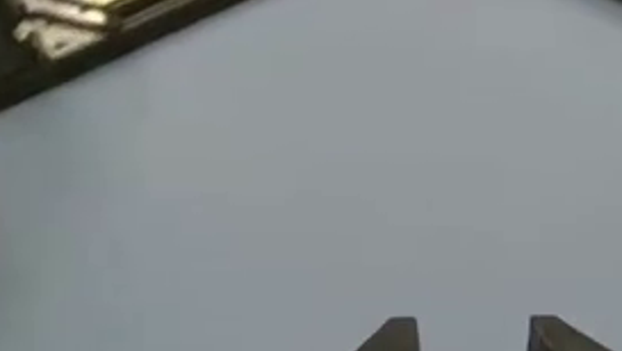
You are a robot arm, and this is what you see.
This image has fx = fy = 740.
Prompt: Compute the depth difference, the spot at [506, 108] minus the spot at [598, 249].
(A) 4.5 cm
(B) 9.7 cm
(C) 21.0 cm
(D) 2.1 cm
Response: (B)

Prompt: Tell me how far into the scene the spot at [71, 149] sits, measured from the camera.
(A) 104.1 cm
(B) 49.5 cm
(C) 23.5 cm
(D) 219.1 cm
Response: (B)

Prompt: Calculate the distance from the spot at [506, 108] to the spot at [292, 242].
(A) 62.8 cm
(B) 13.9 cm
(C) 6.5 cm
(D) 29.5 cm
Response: (B)

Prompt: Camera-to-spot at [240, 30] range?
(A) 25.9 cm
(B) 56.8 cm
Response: (B)

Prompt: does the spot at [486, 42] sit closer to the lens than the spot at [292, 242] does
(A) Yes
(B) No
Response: (B)

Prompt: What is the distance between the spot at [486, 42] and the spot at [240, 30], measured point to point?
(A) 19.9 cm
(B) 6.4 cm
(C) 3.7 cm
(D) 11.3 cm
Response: (A)

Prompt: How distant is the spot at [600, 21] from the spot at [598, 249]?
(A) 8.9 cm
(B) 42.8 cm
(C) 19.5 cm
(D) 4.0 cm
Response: (C)

